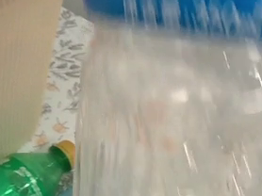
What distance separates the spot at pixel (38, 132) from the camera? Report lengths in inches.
I'd estimate 17.5 in.
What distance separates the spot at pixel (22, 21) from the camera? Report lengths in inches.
I'd estimate 10.9 in.
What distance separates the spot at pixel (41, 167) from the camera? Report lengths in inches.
I'd estimate 13.8 in.
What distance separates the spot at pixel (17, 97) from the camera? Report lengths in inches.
I'd estimate 13.4 in.
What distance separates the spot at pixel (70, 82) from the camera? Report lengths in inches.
I'd estimate 20.3 in.
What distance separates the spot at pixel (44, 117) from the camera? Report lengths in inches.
I'd estimate 18.2 in.
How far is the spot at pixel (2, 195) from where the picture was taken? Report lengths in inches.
Its depth is about 12.7 in.
